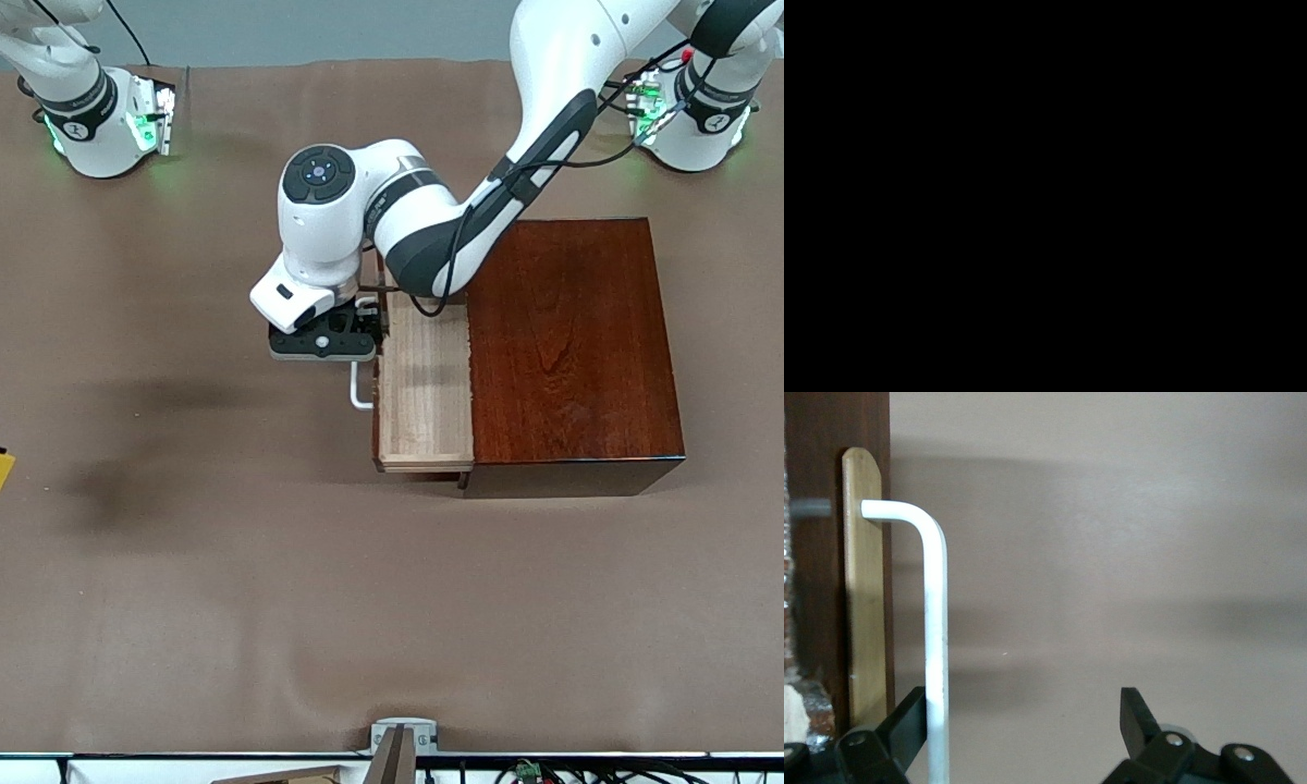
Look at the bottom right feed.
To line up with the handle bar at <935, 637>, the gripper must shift left.
